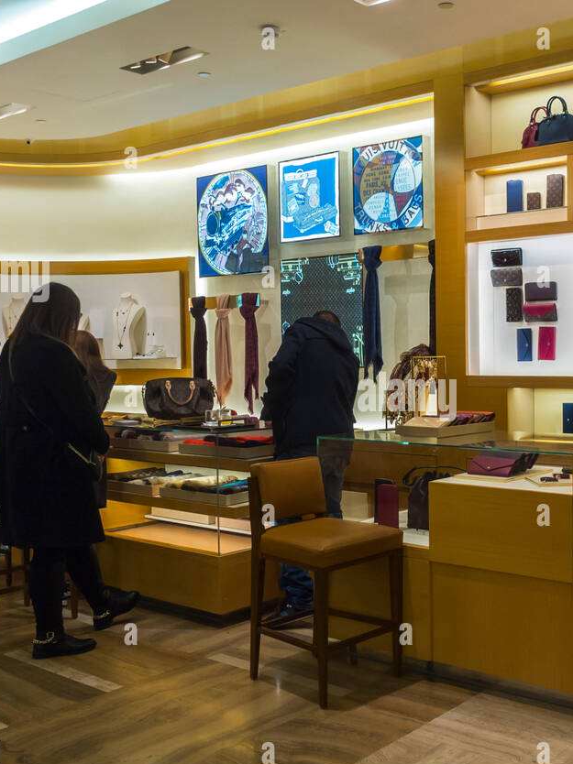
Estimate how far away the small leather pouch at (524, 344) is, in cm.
575.0
